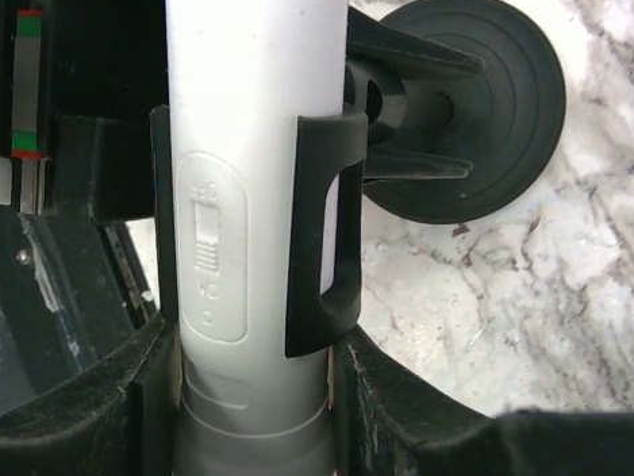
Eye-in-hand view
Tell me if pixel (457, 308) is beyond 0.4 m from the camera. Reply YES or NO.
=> NO.
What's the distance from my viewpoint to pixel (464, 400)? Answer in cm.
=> Estimated at 29.4 cm.
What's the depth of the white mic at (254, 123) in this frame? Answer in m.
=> About 0.091 m from the camera.
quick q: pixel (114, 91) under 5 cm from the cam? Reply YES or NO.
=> NO.
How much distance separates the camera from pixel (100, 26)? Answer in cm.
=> Estimated at 11.2 cm.
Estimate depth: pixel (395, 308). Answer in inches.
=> It's 11.9 in away.
